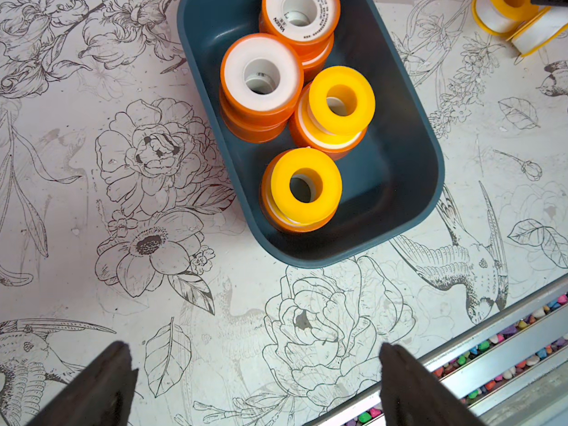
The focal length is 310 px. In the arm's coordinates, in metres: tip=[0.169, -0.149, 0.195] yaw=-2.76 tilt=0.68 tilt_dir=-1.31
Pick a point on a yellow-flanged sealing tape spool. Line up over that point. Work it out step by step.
Yellow-flanged sealing tape spool: pixel (554, 19)
Where the gripper would land: (239, 291)
Gap right in the image ≈ 0.297 m
Gap up in the image ≈ 0.233 m
Image right, in the arm's axes = (cos(yaw), sin(yaw)) = (cos(-2.76), sin(-2.76)) = (-0.928, -0.372)
Image up, in the arm's axes = (-sin(yaw), cos(yaw)) = (0.372, -0.928)
Move = gap right × image right + gap up × image up = 0.297 × (-0.928, -0.372) + 0.233 × (0.372, -0.928) = (-0.189, -0.327) m
Goal = tip + move = (0.169, -0.149) + (-0.189, -0.327) = (-0.020, -0.476) m
Distance to move = √((-0.189)² + (-0.327)²) = 0.378 m
Lined up already (within 0.02 m)? 0.378 ≥ 0.02, so no
